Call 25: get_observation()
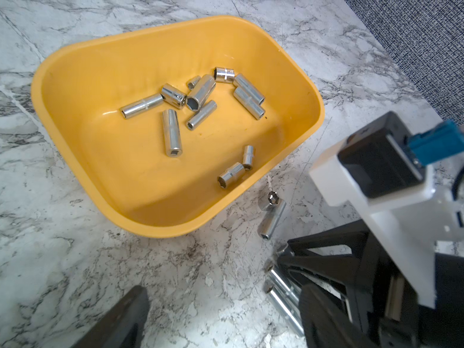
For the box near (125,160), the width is 0.157 m.
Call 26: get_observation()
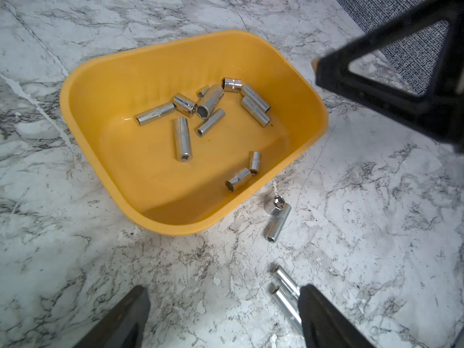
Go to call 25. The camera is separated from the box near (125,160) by 0.188 m.
